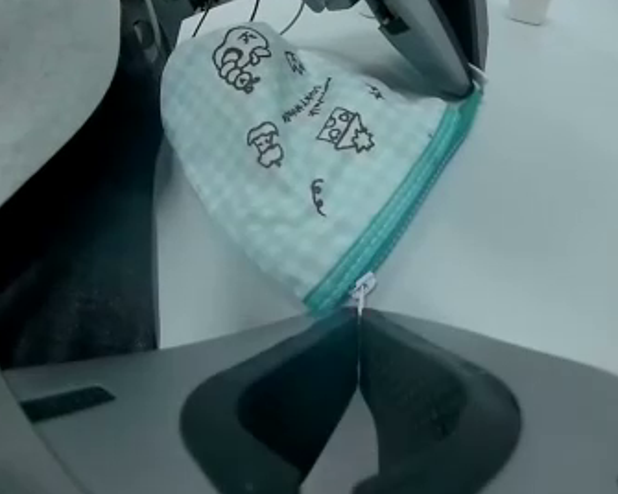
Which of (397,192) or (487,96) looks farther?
(487,96)

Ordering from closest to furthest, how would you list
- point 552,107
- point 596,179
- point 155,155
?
point 596,179, point 552,107, point 155,155

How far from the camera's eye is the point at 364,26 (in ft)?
0.804

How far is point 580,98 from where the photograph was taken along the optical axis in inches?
5.12

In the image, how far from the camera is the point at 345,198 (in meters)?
0.122

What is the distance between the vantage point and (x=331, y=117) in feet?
0.430

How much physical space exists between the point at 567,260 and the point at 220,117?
0.631 feet

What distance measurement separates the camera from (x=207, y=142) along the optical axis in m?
0.147

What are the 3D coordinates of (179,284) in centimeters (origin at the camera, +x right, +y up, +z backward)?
(-7.2, -2.3, -15.9)

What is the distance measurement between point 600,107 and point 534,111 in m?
0.065

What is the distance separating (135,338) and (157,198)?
10.1cm

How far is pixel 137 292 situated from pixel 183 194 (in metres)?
0.072

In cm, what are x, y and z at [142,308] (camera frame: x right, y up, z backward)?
(-8.9, -3.6, -14.8)

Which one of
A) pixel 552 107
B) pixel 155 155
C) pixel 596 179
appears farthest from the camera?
pixel 155 155

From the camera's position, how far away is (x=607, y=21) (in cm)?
15.6

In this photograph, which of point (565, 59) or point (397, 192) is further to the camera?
point (565, 59)

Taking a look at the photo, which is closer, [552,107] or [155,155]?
[552,107]

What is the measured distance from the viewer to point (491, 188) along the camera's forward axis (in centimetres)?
12.7

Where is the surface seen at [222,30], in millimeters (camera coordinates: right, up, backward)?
(-57, 122, -132)

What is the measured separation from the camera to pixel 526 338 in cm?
9.6

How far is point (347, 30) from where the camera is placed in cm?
24.7

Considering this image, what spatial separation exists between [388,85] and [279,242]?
155 mm

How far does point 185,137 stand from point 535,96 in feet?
0.814
